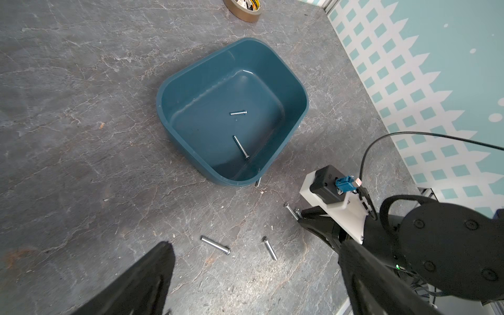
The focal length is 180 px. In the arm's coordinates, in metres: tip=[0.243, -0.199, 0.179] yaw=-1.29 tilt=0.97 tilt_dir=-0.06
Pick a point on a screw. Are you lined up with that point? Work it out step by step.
Screw: at (264, 239)
Where the gripper would land if lowered vertically: (199, 243)
Gap right in the image ≈ 0.098 m
Gap up in the image ≈ 0.005 m
Image right, in the arm's axes = (cos(yaw), sin(yaw)) = (cos(-1.29), sin(-1.29)) = (0.277, -0.961)
Image up, in the arm's axes = (-sin(yaw), cos(yaw)) = (0.961, 0.277)
Move = gap right · image right + gap up · image up = 0.098 · (0.277, -0.961) + 0.005 · (0.961, 0.277) = (0.032, -0.093) m
New position = tip + move = (0.243, -0.199) + (0.032, -0.093) = (0.275, -0.292) m
Distance to move = √(0.032² + (-0.093)²) = 0.098 m
Lined up (within 0.02 m)? 0.098 ≥ 0.02, so no
